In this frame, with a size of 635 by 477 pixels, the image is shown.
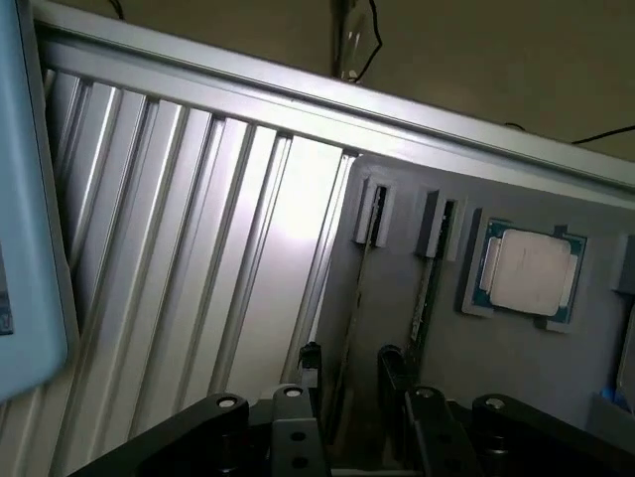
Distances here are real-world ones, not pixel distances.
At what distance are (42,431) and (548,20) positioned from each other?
1.428 metres

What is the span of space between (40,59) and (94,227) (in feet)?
0.331

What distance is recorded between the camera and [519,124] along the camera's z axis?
3.662ft

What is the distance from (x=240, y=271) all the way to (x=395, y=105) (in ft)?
0.430

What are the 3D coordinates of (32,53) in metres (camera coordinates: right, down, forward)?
(-0.144, -0.096, 0.195)

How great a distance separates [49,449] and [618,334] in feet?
1.103

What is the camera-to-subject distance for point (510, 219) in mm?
211

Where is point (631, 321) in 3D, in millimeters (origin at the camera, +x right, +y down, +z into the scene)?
(171, 43, 210)

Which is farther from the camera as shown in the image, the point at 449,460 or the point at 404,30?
the point at 404,30

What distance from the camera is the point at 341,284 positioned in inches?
8.58

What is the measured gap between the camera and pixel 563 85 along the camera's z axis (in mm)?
1115

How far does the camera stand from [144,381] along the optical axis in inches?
8.97

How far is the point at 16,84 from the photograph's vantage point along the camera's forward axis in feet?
0.602

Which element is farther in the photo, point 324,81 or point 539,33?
point 539,33

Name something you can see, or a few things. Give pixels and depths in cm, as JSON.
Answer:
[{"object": "square processor chip", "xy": [532, 273], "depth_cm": 20.5}, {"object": "ram", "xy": [355, 297], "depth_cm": 21.6}]

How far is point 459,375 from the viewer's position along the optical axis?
0.219 meters

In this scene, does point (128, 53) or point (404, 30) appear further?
point (404, 30)

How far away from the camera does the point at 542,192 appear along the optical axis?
0.217 m
